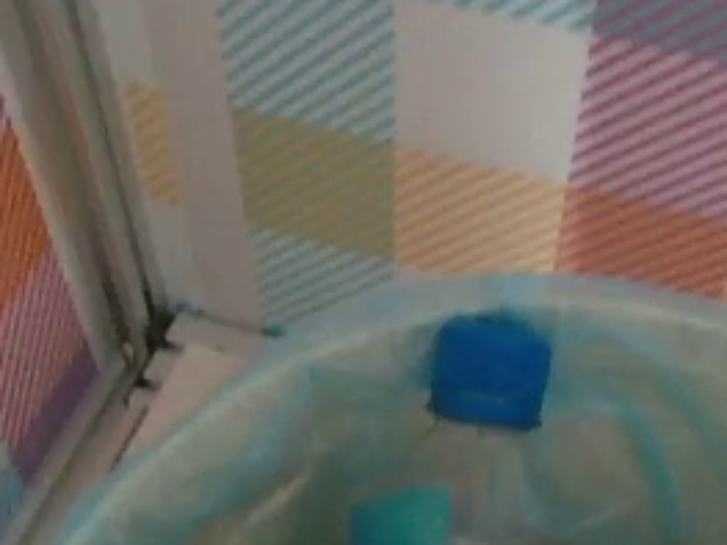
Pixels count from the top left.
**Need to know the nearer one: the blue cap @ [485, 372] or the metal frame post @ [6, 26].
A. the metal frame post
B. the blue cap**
B

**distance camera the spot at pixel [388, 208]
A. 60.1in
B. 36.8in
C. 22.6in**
C

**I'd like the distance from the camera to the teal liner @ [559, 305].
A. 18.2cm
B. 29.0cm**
B

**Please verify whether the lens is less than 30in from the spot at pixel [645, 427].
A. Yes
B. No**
A

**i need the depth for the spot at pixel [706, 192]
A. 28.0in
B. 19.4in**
B

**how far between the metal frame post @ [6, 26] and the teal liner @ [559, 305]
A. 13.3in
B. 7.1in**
A

